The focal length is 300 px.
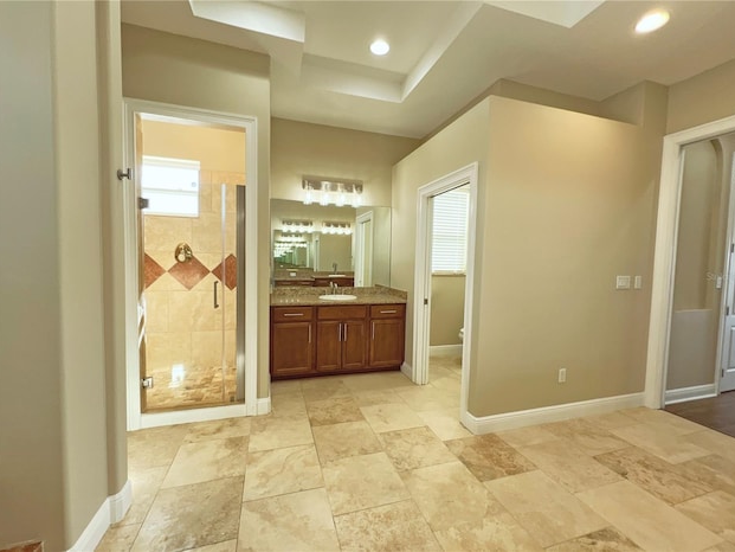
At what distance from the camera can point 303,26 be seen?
91.9 inches

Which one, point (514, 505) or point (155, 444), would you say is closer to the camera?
point (514, 505)

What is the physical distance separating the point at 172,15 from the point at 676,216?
4.53 metres

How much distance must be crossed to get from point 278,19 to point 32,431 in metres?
2.82

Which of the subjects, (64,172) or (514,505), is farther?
(514,505)

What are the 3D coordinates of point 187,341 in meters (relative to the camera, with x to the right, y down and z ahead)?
(-2.03, 0.74, 3.46)

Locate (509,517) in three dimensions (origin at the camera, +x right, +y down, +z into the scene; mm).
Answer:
(773, 1308, 1632)

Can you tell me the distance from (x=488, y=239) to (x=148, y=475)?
2808 millimetres

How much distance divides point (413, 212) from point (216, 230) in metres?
2.13

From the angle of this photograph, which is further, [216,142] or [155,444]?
[216,142]

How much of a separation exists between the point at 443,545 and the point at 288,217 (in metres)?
3.44

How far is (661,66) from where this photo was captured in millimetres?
2561

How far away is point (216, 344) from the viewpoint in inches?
131

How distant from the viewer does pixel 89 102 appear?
1.38m

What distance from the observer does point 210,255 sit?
10.7 feet

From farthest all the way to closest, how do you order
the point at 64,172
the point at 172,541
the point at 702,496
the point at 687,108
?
the point at 687,108, the point at 702,496, the point at 172,541, the point at 64,172

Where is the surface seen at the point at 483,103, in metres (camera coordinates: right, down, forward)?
(0.90, -1.33, 2.33)

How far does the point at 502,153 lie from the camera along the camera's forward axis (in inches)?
91.5

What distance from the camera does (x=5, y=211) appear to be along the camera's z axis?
1.14 m

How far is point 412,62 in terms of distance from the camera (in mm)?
2887

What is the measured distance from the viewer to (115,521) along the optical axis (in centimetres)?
157

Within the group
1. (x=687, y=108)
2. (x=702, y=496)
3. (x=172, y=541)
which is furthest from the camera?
(x=687, y=108)

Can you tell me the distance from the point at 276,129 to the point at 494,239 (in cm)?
286
